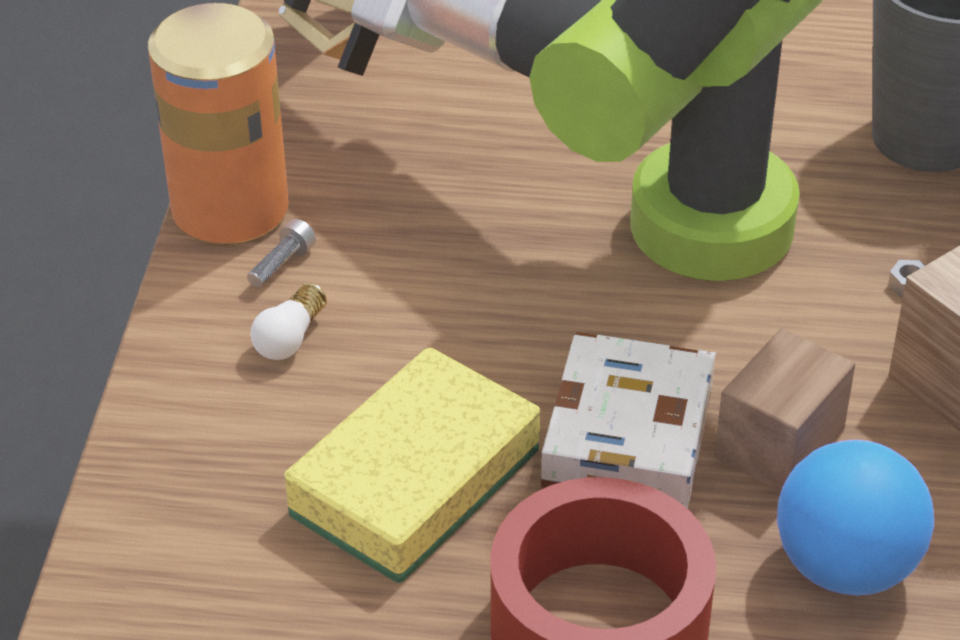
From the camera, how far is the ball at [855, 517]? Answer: About 92.6 cm
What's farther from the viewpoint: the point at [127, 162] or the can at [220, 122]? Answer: The point at [127, 162]
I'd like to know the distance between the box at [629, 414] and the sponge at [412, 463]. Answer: About 11.2 cm
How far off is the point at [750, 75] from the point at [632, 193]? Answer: About 11.6 cm
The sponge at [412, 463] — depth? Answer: About 99.4 cm
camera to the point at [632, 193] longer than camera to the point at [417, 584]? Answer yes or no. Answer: Yes
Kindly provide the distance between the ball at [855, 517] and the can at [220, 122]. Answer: About 39.6 cm
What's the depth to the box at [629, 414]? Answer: About 102.2 cm
